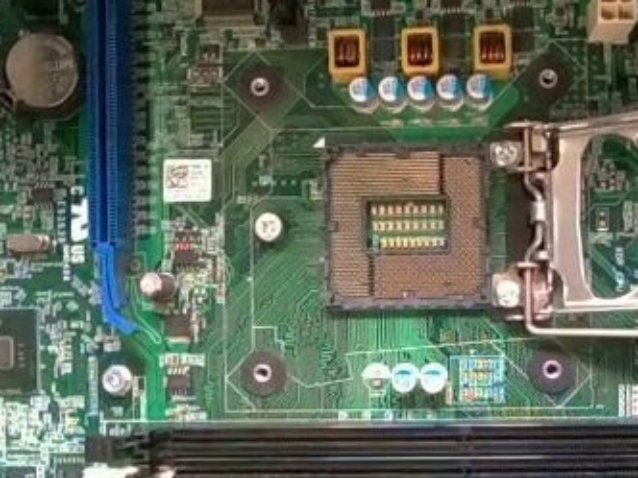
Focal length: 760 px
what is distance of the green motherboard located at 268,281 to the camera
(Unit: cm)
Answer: 20.2
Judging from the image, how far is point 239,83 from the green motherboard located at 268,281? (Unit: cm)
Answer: 5.3
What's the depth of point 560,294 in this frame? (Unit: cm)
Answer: 18.5
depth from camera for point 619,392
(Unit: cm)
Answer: 18.3
